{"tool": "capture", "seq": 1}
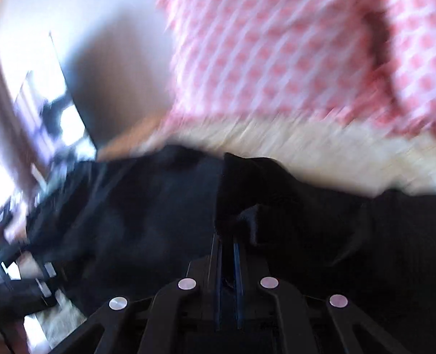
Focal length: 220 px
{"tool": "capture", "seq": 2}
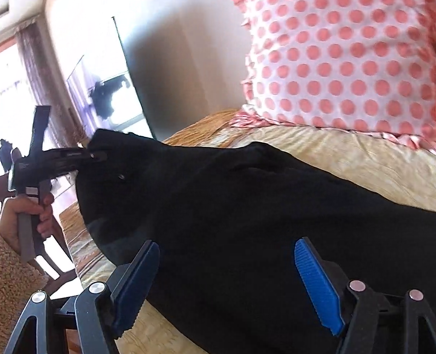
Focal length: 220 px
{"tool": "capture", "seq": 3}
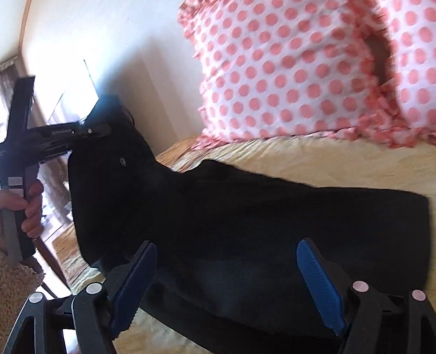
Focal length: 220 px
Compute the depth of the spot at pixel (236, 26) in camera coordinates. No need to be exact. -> 43 centimeters
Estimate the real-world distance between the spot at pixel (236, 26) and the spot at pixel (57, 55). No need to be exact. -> 163 centimeters
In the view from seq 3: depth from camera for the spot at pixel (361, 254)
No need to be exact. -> 15 centimeters
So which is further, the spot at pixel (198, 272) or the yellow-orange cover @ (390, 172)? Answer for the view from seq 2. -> The yellow-orange cover @ (390, 172)
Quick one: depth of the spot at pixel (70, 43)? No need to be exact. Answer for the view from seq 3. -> 102 centimeters
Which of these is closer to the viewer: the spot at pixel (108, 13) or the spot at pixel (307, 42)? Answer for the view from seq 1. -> The spot at pixel (307, 42)
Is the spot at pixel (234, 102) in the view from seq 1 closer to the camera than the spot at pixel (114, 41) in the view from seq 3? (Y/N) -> Y
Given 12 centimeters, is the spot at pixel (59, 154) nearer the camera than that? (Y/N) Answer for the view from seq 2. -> N
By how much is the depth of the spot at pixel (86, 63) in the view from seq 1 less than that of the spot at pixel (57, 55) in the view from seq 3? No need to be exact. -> 43 centimeters
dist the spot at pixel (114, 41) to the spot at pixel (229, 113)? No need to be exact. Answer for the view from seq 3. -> 74 centimeters
